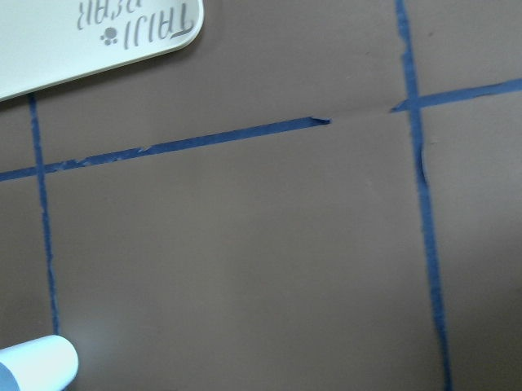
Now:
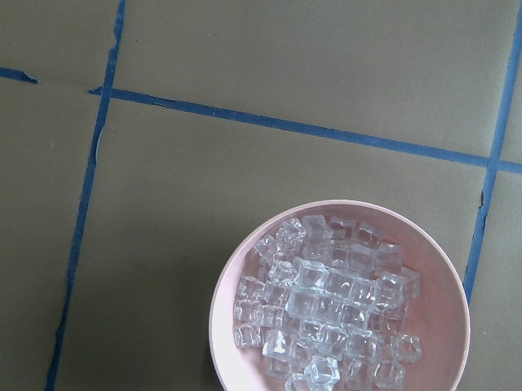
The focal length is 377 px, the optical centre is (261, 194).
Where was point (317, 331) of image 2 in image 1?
out of view
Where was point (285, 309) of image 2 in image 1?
out of view
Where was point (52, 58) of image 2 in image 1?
[338, 89]
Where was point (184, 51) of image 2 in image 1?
[495, 23]
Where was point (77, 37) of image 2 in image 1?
[359, 57]
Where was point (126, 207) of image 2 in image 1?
[484, 225]
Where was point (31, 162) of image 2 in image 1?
[351, 209]
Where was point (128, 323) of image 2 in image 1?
out of view
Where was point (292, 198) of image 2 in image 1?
out of view
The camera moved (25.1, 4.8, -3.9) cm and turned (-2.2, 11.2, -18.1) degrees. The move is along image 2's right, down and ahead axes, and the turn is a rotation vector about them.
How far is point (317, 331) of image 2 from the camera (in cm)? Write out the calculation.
In image 1: out of view, so can't triangulate
Estimated depth ≈ 33.7 cm
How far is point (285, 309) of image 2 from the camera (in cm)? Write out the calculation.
In image 1: out of view, so can't triangulate
Estimated depth ≈ 34.0 cm
